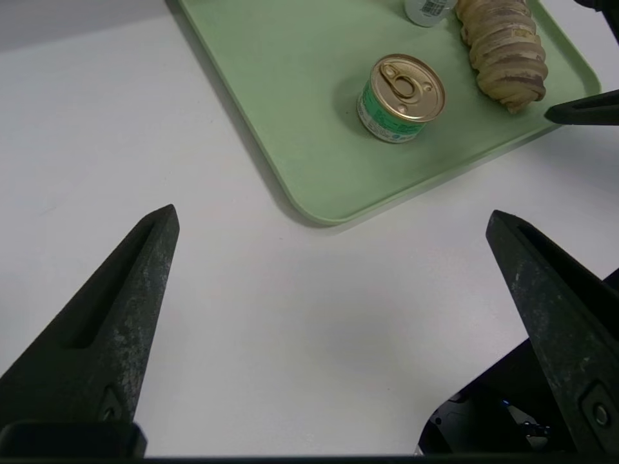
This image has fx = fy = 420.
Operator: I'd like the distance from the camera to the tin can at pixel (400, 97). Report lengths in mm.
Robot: 326 millimeters
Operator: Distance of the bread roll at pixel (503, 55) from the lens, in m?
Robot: 0.374 meters
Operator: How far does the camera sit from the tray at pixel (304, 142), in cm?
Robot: 32.9 centimeters
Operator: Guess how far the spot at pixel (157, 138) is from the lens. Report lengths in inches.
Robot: 11.9 inches
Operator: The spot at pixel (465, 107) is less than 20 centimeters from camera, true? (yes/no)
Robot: No
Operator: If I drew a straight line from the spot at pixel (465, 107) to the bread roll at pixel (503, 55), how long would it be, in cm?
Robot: 5.3 centimeters
